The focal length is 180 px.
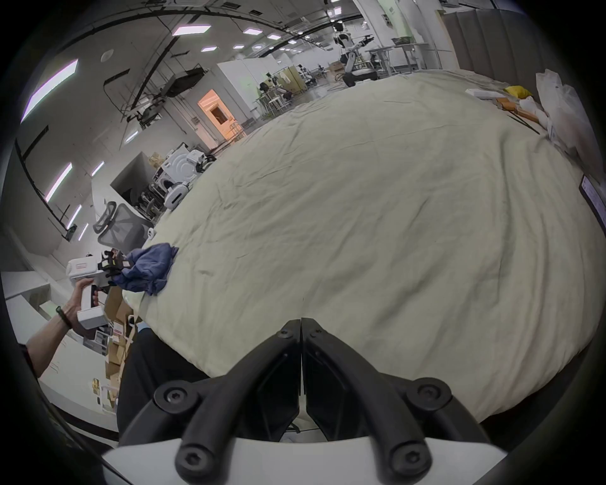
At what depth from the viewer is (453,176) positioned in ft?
0.501

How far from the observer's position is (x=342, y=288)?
155mm

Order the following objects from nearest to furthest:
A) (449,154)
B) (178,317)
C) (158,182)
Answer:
(449,154) → (178,317) → (158,182)

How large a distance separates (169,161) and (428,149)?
120.77 inches

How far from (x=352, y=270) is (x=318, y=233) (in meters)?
0.065

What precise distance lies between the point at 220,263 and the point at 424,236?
27.8cm

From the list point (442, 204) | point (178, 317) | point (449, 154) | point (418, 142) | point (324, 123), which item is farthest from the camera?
point (324, 123)

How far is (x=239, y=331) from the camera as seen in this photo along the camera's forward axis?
0.178 meters

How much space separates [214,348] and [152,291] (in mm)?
329

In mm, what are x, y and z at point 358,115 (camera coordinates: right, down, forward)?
(141, -327, 370)

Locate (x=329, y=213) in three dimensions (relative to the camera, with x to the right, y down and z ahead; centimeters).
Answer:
(3.1, -3.6, 21.5)

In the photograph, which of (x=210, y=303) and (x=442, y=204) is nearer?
(x=442, y=204)

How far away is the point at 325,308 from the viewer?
0.151m

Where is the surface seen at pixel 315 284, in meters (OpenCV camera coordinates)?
(0.012, 0.040, 0.170)

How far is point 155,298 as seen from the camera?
13.49 inches

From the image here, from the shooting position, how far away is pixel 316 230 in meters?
0.209

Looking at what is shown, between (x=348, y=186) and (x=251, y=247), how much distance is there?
160 mm

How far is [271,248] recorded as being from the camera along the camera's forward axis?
22.9 centimetres

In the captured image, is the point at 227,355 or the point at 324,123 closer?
the point at 227,355

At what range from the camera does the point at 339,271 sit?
0.167 m

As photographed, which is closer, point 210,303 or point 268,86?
point 210,303

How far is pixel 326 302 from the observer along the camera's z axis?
0.154 meters

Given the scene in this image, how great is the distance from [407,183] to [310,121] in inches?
18.73
